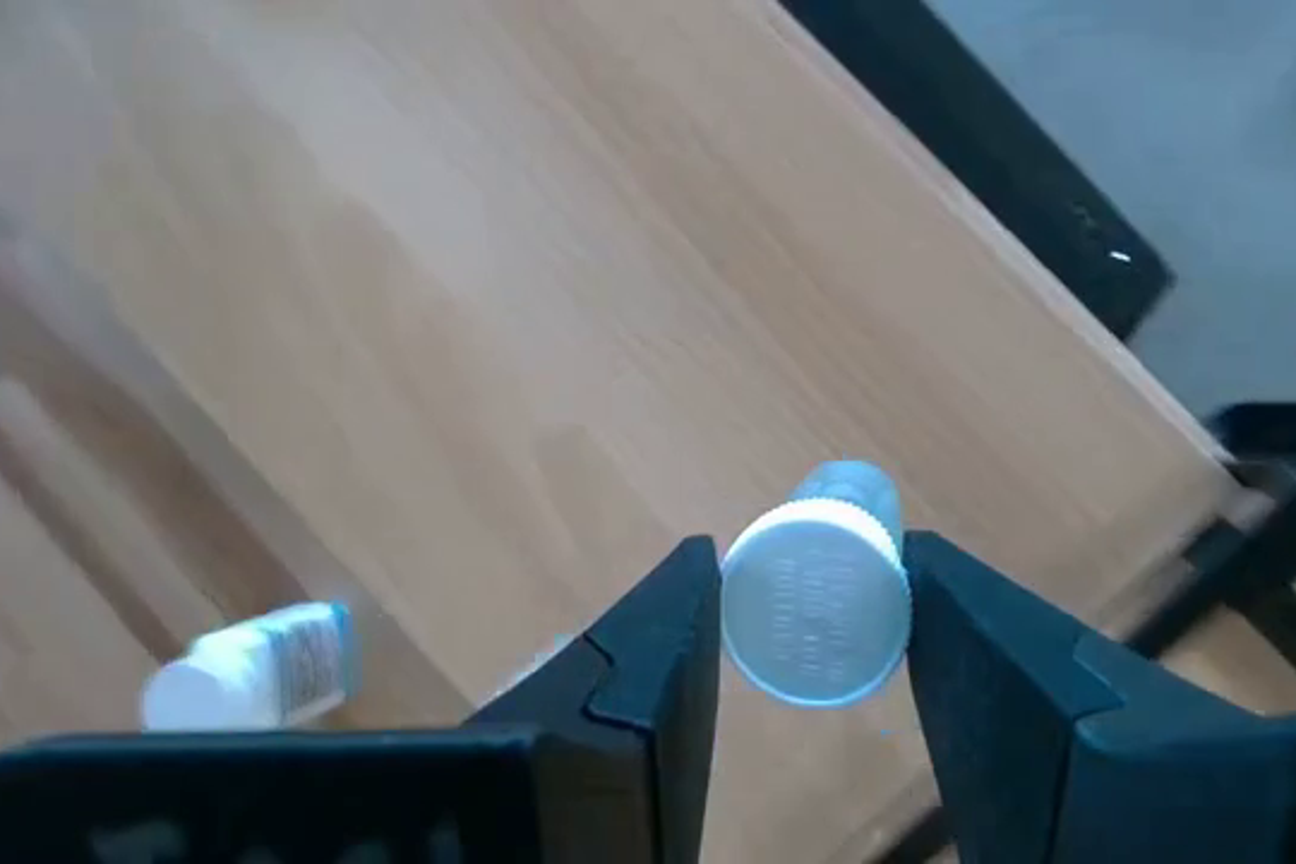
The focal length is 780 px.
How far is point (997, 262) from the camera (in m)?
0.205
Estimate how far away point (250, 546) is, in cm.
39.0
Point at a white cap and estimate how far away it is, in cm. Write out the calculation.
Pixel: (814, 584)
Edge pixels: (817, 500), (817, 706)
Size in pixels = 706 − 500 = 206 px
Actual size ≈ 2.6 cm
Distance from the camera = focal length × actual size ÷ size in pixels = 780 × 2.6 ÷ 206 = 9.8 cm
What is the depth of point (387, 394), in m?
0.226
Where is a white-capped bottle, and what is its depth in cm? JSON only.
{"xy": [265, 673], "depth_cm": 32.4}
